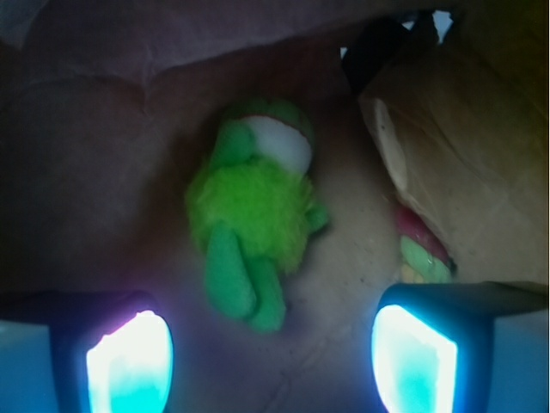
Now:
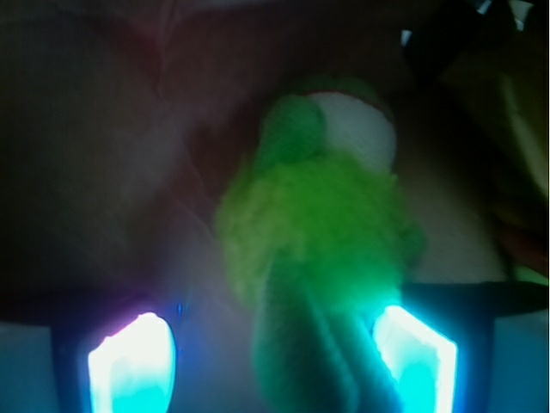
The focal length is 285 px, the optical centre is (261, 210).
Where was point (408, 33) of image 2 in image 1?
[345, 49]
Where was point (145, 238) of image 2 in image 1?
[138, 212]
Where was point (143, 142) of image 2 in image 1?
[135, 149]
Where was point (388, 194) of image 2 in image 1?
[296, 186]
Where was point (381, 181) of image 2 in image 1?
[291, 178]
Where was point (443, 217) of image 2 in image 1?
[356, 199]
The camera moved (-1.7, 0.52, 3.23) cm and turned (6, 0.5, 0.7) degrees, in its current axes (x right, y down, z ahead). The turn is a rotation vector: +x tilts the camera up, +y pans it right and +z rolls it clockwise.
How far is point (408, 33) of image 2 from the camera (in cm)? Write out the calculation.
In image 1: (345, 49)
Lens distortion: too large to triangulate
Depth by eye ≈ 9.2 cm
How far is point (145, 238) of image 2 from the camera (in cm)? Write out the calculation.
In image 1: (138, 212)
Lens distortion: small
With the camera's turn undone = (138, 212) rotated by (-6, -0.5, -0.7) degrees = (134, 244)
Parallax in x = 134 − 145 = -11 px
Pixels from centre = 134 − 261 = -127 px
Depth = (focal length × move right − pixels from centre × move ahead) / parallax = (285 × (-1.7) − (-127) × 3.23) / (-11) = (-484.5 − (-410.21)) / (-11) = -74.29 / (-11) = 6.8 cm
